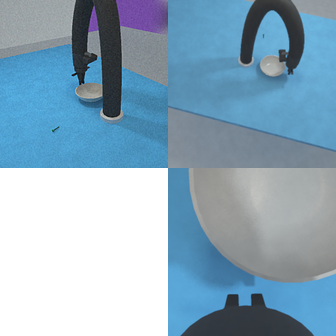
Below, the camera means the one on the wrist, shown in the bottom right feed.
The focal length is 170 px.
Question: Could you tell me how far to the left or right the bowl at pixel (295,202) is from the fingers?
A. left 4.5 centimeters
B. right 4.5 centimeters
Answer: B

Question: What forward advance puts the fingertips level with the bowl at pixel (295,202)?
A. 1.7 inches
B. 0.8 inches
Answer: B

